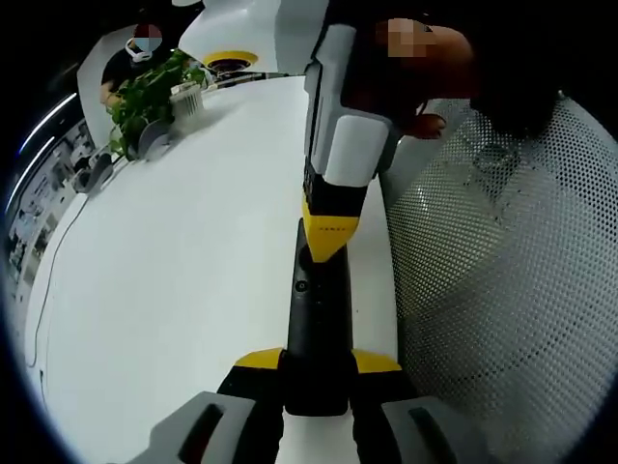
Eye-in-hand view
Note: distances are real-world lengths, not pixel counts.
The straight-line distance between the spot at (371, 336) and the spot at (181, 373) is 145 mm.
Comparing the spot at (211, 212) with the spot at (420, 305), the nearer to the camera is the spot at (420, 305).
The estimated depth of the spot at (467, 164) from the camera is 119 mm.
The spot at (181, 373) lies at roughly 106 mm from the camera.
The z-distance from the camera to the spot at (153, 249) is 172 mm.
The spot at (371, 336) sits 129 mm from the camera.
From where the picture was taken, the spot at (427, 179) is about 164 mm away.
